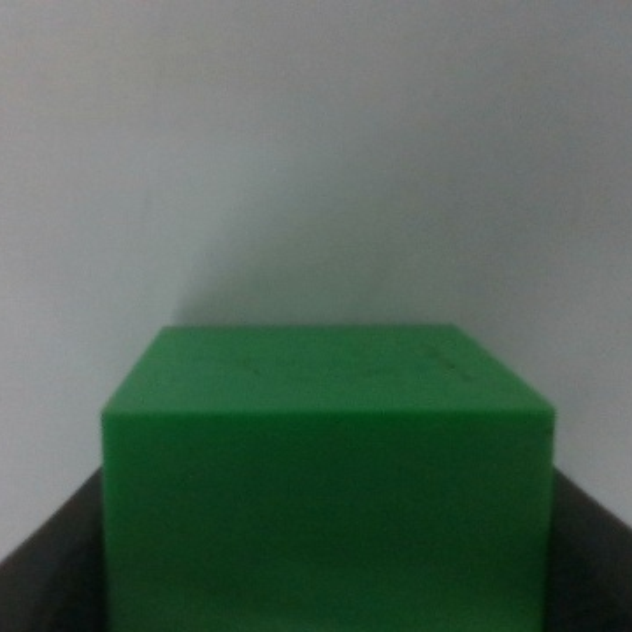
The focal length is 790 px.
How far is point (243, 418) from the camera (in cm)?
8.9
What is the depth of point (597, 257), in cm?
14.5
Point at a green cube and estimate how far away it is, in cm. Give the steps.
Location: (329, 453)
Edges: (104, 479), (550, 479)
Size in the image = 550 − 104 = 446 px
True size ≈ 5.1 cm
Depth = focal length × true size / size in the image = 790 × 5.1 / 446 = 9.0 cm
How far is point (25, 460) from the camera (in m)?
0.145
